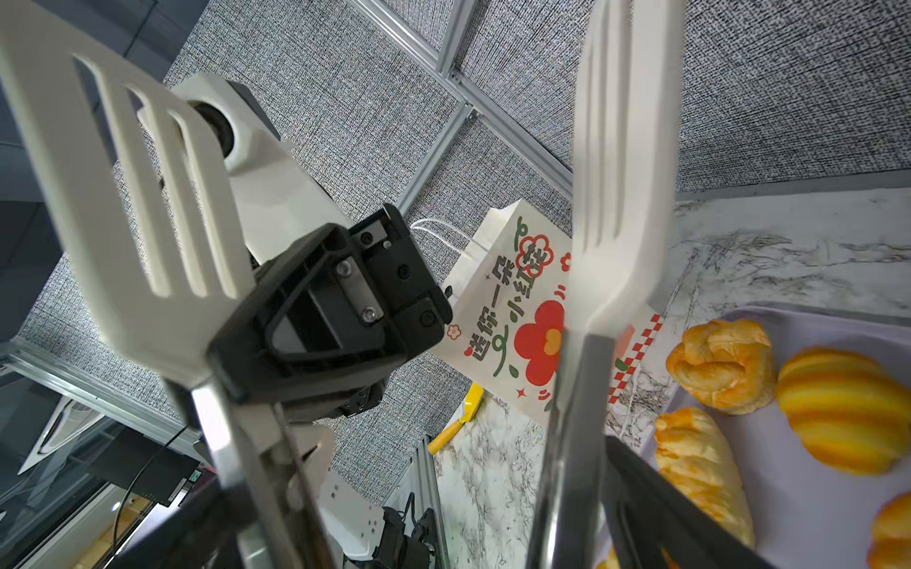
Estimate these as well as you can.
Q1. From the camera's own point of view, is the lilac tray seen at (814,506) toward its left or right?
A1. Right.

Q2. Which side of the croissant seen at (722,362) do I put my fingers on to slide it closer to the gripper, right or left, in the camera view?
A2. Right.

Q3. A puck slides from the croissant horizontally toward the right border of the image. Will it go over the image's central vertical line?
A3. No.

